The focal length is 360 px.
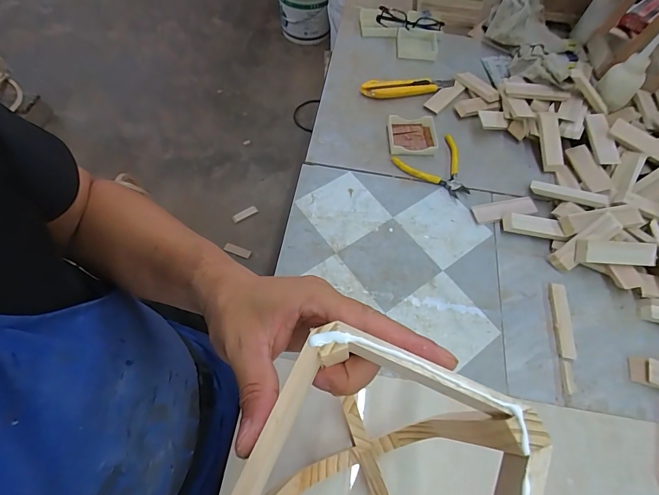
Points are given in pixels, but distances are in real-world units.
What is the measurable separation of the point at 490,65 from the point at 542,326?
0.520 meters

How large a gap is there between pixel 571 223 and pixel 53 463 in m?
0.595

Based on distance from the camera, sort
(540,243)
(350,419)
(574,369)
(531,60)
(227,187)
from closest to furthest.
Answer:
(350,419), (574,369), (540,243), (531,60), (227,187)

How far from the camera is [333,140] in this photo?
1.942 ft

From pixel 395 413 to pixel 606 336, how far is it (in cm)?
30.0

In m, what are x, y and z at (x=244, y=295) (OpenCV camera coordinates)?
(-0.055, 0.031, 0.232)

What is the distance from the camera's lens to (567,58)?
2.301ft

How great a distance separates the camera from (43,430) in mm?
215

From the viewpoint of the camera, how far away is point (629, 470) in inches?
15.09

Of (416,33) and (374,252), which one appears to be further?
(416,33)

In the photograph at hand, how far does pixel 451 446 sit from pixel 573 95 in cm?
56.5

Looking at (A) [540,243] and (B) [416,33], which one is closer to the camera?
(A) [540,243]

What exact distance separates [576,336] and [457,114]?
38.8 cm

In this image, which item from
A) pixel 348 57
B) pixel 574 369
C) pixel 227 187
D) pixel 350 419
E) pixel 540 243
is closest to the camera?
pixel 350 419

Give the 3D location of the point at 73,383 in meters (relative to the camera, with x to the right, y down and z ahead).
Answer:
(-0.172, 0.091, 0.240)

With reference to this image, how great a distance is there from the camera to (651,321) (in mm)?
467

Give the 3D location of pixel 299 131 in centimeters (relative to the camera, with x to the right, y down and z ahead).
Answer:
(-12.7, -48.6, 149.8)

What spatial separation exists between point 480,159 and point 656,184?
24.2 cm

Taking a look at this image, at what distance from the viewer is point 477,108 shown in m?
0.619

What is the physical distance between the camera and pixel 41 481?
21.1 centimetres

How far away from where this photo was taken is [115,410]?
10.82 inches

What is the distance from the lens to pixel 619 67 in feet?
1.891

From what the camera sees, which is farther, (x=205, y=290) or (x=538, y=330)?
(x=538, y=330)
